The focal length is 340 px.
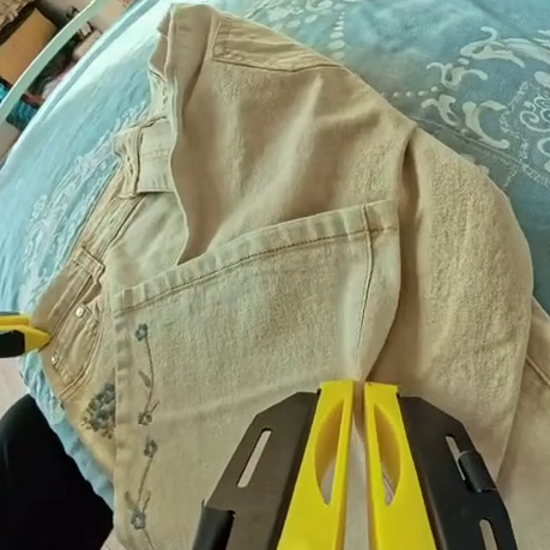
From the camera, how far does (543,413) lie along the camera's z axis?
122 millimetres

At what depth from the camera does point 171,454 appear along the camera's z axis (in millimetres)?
183

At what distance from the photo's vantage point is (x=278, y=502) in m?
0.064

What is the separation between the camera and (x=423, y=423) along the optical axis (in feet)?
0.271

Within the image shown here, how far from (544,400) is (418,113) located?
0.217 meters

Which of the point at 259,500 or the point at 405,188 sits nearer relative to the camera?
the point at 259,500

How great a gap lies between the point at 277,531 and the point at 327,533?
1.1 centimetres

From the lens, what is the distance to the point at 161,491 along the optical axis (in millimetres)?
175

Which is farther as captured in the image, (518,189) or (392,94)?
(392,94)

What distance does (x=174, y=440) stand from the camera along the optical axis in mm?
186

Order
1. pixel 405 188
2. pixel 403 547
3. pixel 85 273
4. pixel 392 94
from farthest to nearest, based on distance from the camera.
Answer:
pixel 85 273 > pixel 392 94 > pixel 405 188 > pixel 403 547

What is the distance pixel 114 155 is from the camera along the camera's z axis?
0.368 m

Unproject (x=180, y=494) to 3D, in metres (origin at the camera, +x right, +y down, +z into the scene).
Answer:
(-0.064, 0.123, 0.171)

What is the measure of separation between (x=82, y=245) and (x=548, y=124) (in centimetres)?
41.1

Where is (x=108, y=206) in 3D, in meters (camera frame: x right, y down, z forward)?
(-0.166, -0.076, 0.332)

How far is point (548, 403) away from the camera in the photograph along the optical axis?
0.404ft

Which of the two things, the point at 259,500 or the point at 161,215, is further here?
the point at 161,215

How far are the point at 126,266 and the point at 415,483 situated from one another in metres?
0.268

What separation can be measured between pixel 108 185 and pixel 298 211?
0.252 metres

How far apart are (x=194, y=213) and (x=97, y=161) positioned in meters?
0.246

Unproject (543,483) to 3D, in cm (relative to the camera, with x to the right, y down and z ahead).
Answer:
(13.4, 9.7, 10.8)

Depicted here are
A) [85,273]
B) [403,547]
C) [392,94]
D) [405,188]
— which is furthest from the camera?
[85,273]

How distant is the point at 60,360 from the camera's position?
0.891 feet
